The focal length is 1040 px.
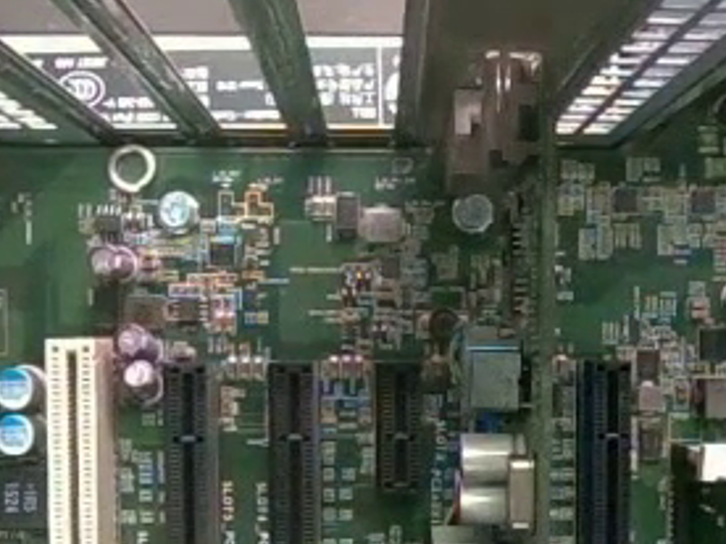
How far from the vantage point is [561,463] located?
20.3cm

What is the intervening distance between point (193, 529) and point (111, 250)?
0.188 ft

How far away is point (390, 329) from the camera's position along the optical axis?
20.8 cm

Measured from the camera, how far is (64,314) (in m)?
0.209

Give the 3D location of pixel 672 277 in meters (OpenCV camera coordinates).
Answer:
(0.063, 0.001, 0.208)

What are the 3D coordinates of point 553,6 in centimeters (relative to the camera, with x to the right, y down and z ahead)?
(2.3, -3.1, 12.5)

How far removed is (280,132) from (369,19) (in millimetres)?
69

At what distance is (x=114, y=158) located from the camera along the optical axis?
21.0cm

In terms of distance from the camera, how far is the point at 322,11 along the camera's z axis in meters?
0.131

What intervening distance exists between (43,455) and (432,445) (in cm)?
7.7

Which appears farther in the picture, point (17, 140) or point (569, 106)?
point (17, 140)

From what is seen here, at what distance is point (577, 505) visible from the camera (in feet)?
0.665

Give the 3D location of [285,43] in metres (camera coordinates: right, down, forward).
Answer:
(-0.010, -0.030, 0.144)

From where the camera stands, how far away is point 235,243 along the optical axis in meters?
0.209

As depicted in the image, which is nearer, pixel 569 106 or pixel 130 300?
pixel 569 106

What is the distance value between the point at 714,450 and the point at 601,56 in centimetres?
8.3

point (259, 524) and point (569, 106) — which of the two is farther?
point (259, 524)

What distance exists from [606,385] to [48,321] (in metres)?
0.111

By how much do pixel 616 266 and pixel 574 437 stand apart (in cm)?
3.6

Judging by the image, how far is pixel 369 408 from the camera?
0.207m

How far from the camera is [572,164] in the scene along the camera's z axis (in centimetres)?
21.0
